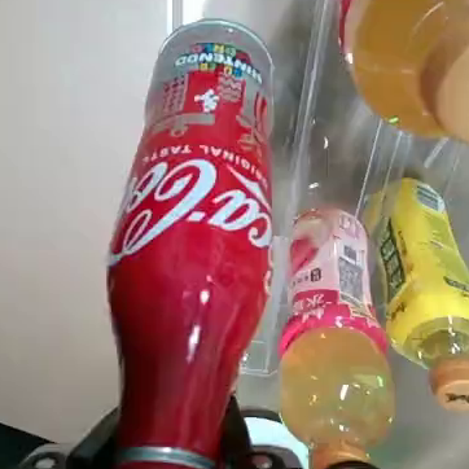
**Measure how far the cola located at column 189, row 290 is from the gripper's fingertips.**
0.048 m

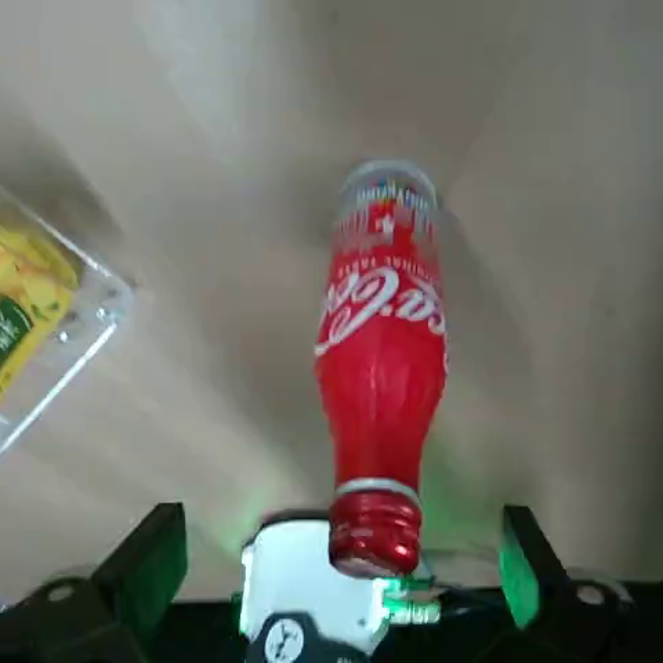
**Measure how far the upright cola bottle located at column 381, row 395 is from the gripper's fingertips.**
0.042 m

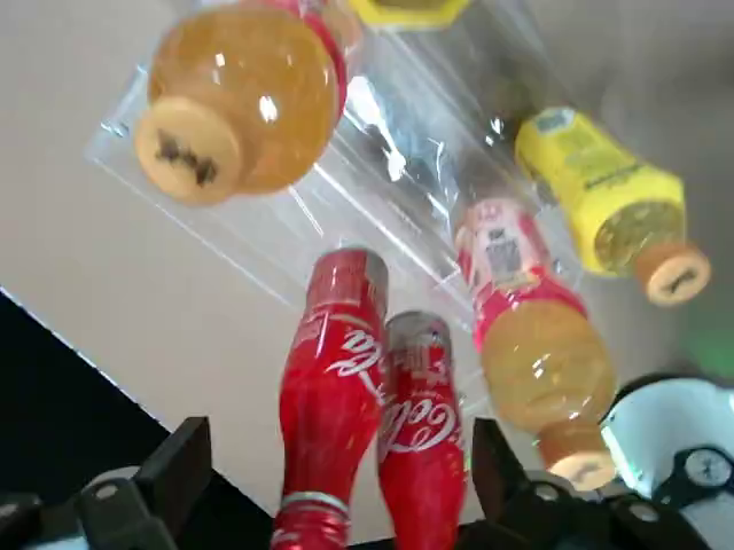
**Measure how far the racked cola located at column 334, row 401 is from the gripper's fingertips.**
0.043 m

